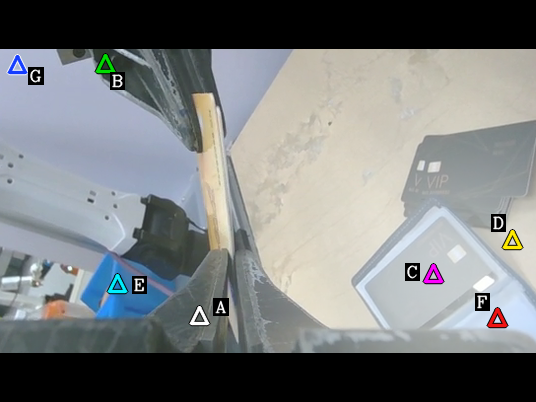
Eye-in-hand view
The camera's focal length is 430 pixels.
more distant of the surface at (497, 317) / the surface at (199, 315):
The surface at (497, 317).
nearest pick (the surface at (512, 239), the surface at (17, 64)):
The surface at (512, 239).
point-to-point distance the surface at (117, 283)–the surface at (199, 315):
61.4 cm.
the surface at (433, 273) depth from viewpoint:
30.7 cm.
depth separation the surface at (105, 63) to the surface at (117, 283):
45.4 cm.
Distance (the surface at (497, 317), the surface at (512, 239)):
5.3 cm.
